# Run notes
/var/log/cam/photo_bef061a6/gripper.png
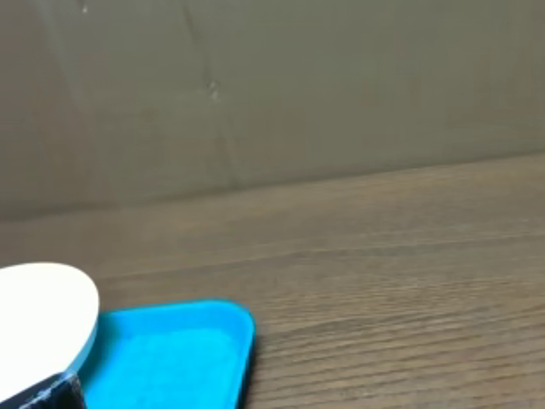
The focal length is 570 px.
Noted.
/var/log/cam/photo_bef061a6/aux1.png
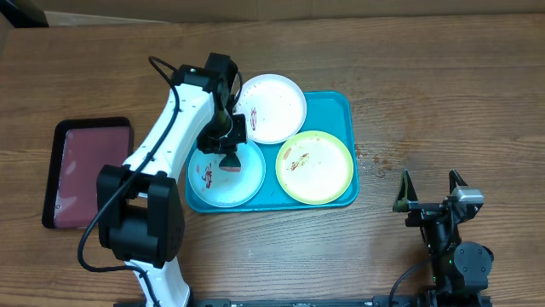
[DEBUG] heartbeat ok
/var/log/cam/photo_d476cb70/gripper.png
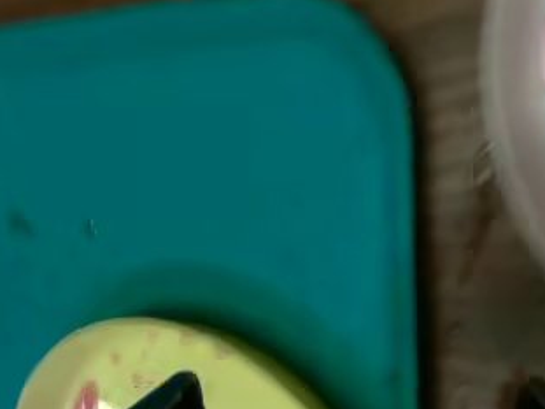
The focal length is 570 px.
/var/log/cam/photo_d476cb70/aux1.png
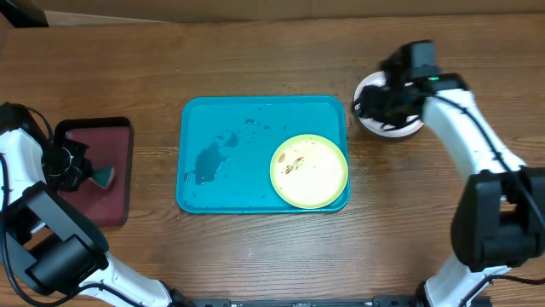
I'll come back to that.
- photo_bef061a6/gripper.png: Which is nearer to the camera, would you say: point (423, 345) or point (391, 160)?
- Point (423, 345).
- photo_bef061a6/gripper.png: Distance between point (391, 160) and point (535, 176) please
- Approximately 151 mm.
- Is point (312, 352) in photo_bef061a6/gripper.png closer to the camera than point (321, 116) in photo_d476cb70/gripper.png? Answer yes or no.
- No.
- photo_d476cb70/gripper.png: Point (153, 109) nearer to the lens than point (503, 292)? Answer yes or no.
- No.
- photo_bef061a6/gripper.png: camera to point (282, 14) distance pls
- Approximately 552 mm.
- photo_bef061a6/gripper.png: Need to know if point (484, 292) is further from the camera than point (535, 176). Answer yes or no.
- No.
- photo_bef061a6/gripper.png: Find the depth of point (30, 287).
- Approximately 487 mm.
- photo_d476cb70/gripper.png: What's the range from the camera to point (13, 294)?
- Approximately 292 mm.
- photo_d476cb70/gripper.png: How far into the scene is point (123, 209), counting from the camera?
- Approximately 247 mm.
